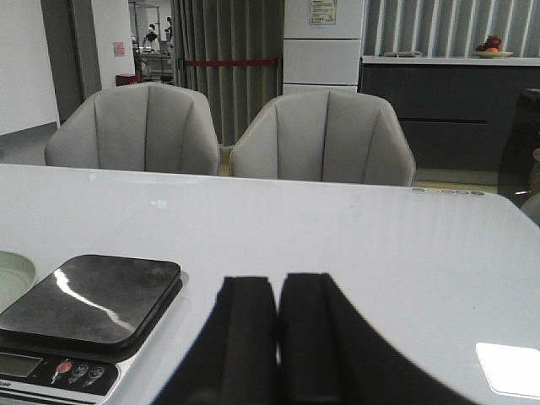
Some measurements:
Input: Farther one, the spot at pixel (78, 222) or the spot at pixel (236, 348)?
Output: spot at pixel (78, 222)
Input: Range to the spot at pixel (183, 172)? Use inches. Just the number.
Output: 46.7
Input: depth from camera for the spot at pixel (134, 229)
Use inches. Just the number.
Output: 26.0
Input: What's the camera depth reading for the spot at pixel (155, 207)? Use inches. Just the number.
Output: 29.5
Input: Next: the spot at pixel (79, 117) or the spot at pixel (288, 301), which is closer to the camera?
Output: spot at pixel (288, 301)
Input: Report the point-to-point distance between the spot at pixel (78, 222) and the spot at pixel (134, 229). Use inches. Just the number.
Output: 4.0
